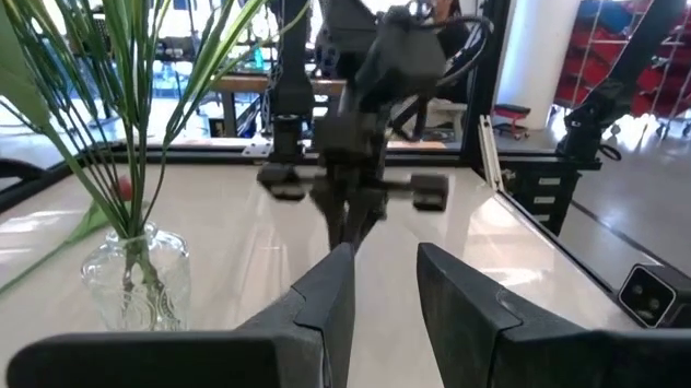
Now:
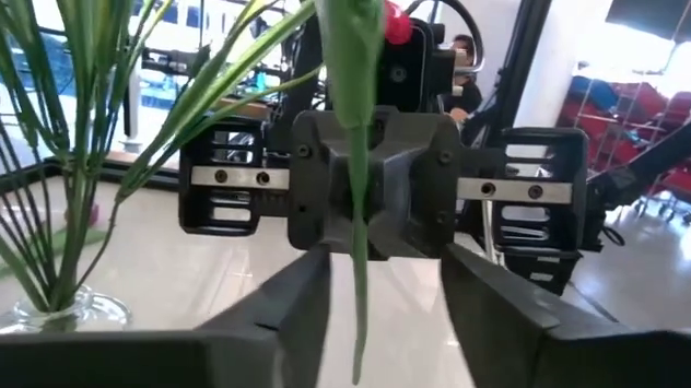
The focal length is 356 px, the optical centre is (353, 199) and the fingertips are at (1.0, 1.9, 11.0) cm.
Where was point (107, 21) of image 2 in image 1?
[138, 5]
